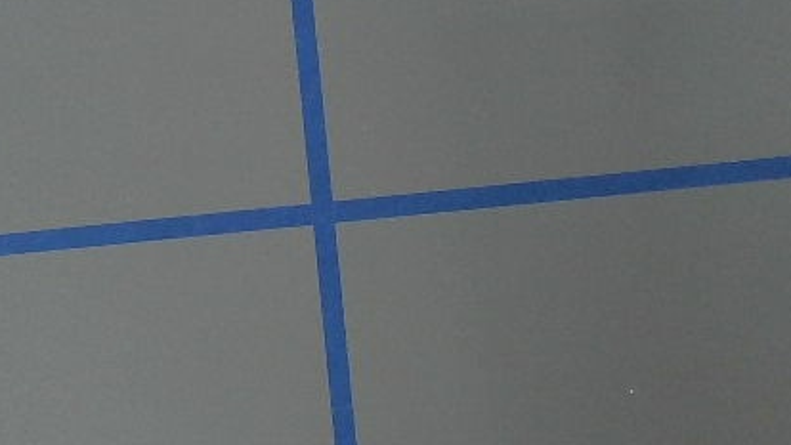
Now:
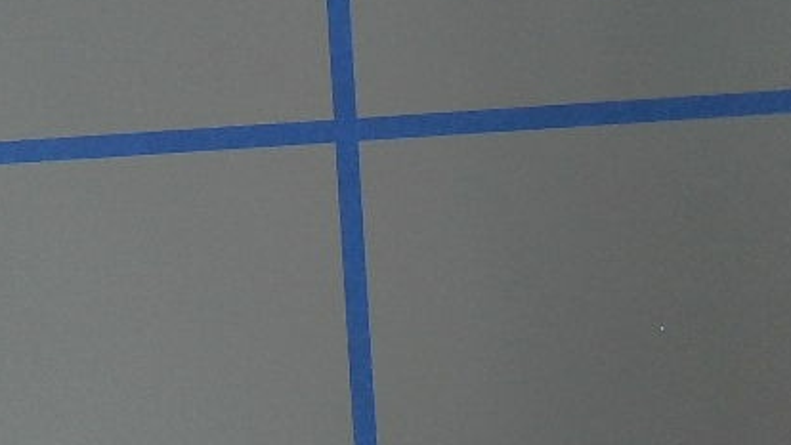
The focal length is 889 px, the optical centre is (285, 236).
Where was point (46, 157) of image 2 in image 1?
[42, 248]
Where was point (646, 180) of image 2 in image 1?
[607, 251]
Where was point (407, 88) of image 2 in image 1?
[379, 172]
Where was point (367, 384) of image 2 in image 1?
out of view
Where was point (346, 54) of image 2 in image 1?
[320, 142]
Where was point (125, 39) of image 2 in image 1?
[113, 135]
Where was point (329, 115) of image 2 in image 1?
[306, 200]
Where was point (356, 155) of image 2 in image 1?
[333, 236]
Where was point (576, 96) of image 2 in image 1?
[537, 174]
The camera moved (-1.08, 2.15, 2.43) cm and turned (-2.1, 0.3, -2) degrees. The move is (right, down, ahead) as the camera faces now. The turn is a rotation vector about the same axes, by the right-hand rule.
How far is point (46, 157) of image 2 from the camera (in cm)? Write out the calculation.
Same point in image 1: (42, 248)
Lens distortion: small
Corrected for the turn = (42, 248) rotated by (2.1, -0.3, 2) degrees = (37, 207)
Parallax in y = 207 - 157 = 50 px
Pixels from centre = 207 - 236 = -29 px
Depth = (focal length · move down - pixels from centre · move ahead) / parallax = (889 · 2.15 - (-29) · 2.43) / 50 = (1911.35 - (-70.47)) / 50 = 1981.82 / 50 = 39.6 cm
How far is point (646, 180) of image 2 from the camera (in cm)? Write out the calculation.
Same point in image 1: (607, 251)
Lens distortion: small
Corrected for the turn = (607, 251) rotated by (2.1, -0.3, 2) degrees = (602, 230)
Parallax in y = 230 - 180 = 50 px
Pixels from centre = 230 - 236 = -6 px
Depth = (focal length · move down - pixels from centre · move ahead) / parallax = (889 · 2.15 - (-6) · 2.43) / 50 = (1911.35 - (-14.58)) / 50 = 1925.93 / 50 = 38.5 cm
